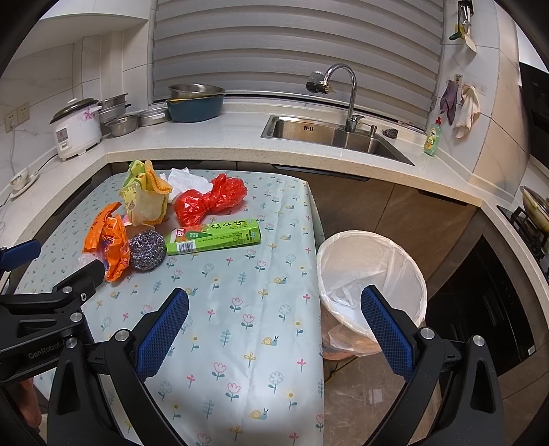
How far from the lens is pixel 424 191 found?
0.61 m

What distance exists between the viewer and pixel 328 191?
2.127ft

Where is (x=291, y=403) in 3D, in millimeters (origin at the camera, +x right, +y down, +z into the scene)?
(18, 195, 182)

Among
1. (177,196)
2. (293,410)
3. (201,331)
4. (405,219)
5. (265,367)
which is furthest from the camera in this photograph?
(405,219)

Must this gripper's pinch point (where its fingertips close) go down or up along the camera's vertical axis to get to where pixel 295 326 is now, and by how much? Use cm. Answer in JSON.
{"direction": "down", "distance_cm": 9.0}

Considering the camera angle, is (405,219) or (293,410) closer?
(293,410)

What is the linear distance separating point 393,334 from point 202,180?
1.782 feet

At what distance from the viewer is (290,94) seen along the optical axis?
953mm

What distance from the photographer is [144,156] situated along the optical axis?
565 mm

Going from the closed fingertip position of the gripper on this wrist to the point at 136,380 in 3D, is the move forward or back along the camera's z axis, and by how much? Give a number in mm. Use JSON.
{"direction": "back", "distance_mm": 84}

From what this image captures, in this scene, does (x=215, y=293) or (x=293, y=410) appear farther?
(x=215, y=293)

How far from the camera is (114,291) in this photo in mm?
262

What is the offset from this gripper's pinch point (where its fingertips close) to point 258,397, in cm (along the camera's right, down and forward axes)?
(-2.0, 15.2, 5.7)

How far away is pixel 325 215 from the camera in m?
0.71

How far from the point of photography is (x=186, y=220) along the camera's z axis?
14.88 inches

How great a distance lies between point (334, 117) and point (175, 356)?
45.41 inches

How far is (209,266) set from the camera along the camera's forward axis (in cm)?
32.6

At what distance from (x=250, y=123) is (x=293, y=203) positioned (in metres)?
0.51

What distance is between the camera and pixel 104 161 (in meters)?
0.54

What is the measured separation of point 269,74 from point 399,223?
3.089 feet

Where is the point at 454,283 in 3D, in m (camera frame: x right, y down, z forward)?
(0.874, 0.260, 0.746)

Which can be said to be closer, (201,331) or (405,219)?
(201,331)

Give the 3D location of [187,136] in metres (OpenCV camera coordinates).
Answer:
(-0.304, -0.325, 0.636)

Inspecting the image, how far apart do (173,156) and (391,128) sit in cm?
106.8

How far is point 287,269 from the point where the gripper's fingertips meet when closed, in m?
0.21

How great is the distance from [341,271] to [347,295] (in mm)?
100

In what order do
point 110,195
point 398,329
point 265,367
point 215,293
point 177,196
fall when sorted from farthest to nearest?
point 110,195 > point 177,196 > point 215,293 > point 265,367 > point 398,329
